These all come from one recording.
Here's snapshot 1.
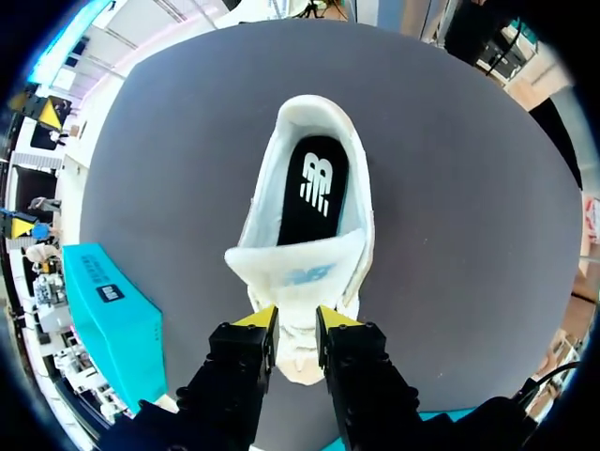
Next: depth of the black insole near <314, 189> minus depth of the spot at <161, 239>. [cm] -9.5 cm
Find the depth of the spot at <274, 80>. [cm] 23.7 cm
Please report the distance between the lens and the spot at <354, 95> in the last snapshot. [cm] 21.4 cm
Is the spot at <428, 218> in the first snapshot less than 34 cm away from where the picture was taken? yes
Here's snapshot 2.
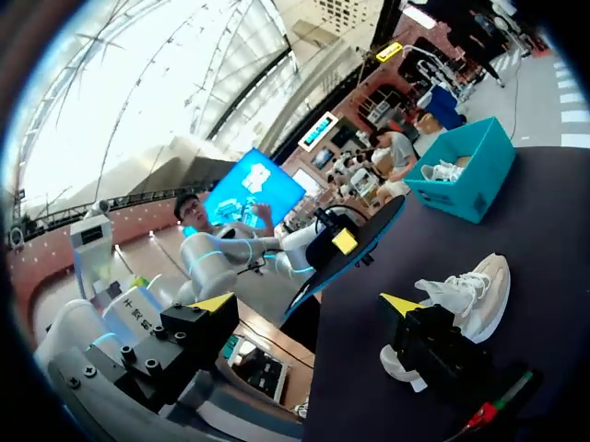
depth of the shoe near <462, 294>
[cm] 20.6 cm
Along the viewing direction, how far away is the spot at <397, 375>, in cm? 21.1 cm
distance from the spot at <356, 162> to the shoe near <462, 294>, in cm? 522.7 cm
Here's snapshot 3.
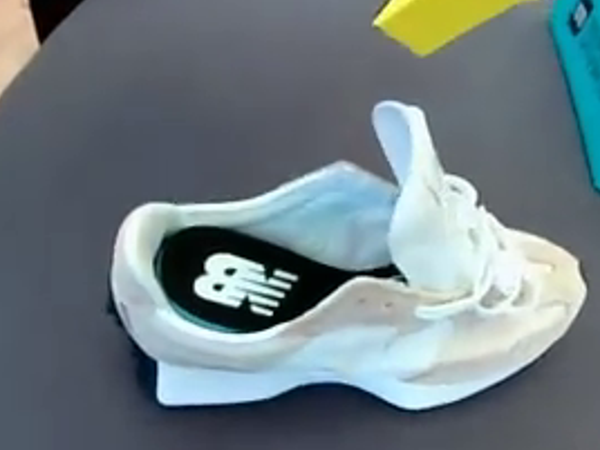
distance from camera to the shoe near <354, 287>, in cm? 19.4 cm
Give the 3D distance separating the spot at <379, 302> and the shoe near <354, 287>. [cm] 1.6 cm
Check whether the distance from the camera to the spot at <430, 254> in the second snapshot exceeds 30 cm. yes
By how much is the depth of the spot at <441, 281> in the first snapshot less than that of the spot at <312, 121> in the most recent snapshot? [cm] 21.9 cm
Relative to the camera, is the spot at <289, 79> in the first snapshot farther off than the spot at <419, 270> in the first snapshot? yes
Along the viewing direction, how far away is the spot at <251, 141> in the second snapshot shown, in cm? 589.5 cm
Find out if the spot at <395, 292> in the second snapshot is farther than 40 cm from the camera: yes
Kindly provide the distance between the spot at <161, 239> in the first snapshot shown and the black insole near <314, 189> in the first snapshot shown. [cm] 27.3 cm
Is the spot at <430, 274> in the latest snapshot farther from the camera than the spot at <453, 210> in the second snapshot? no
